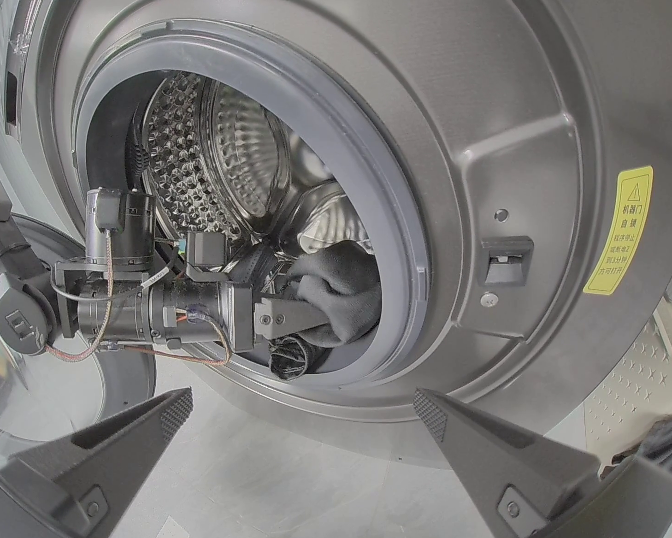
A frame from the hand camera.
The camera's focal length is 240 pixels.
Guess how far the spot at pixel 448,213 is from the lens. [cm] about 8.8 cm
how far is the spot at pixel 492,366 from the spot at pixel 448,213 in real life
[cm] about 10.6 cm
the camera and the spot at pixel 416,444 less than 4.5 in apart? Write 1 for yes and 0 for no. 0
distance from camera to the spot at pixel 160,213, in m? about 0.267 m
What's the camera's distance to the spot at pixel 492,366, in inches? about 5.1 in
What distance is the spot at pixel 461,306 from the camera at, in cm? about 11.3 cm
